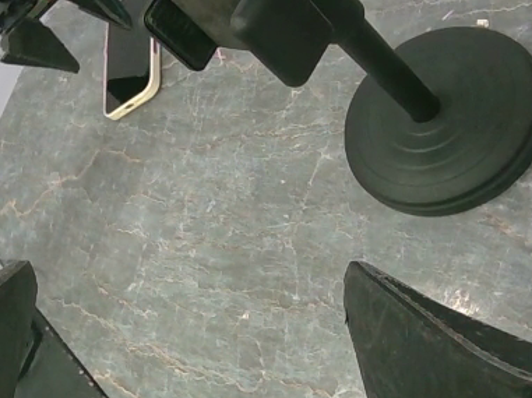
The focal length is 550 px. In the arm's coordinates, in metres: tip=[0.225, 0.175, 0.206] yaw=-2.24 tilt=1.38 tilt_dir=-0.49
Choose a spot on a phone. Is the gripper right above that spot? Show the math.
Phone: pixel (131, 50)
Spot straight below the gripper: (446, 360)
Error right in the picture: about -0.242 m
Error up in the picture: about 0.332 m
Picture right, in the arm's axes = (cos(yaw), sin(yaw)) = (cos(-2.24), sin(-2.24)) = (-0.620, -0.784)
Picture up, in the arm's axes = (-sin(yaw), cos(yaw)) = (0.784, -0.620)
Move = error right * picture right + error up * picture up = -0.242 * (-0.620, -0.784) + 0.332 * (0.784, -0.620) = (0.410, -0.016) m
Goal = tip + move = (0.225, 0.175) + (0.410, -0.016) = (0.635, 0.159) m
Length of the move = sqrt(0.410^2 + (-0.016)^2) = 0.410 m
Lined up (within 0.02 m)? 0.410 >= 0.02, so no
